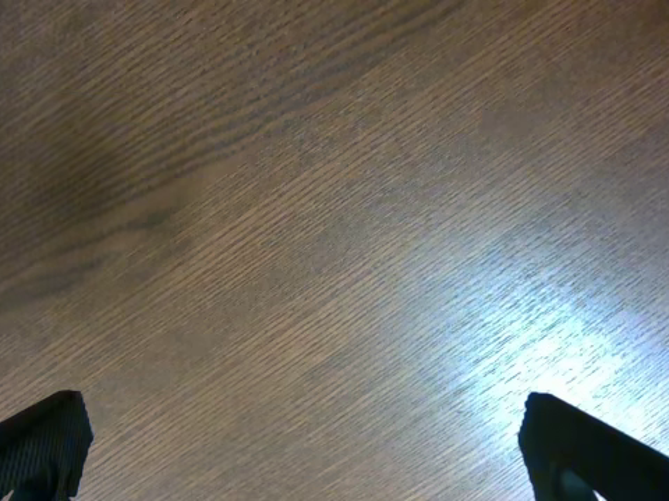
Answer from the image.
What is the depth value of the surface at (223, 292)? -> 20.5 cm
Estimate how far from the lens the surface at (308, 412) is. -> 21.5 cm
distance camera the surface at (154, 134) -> 19.6 cm
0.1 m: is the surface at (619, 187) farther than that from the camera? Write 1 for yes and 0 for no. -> 1
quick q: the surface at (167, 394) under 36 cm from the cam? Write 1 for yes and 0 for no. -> 1
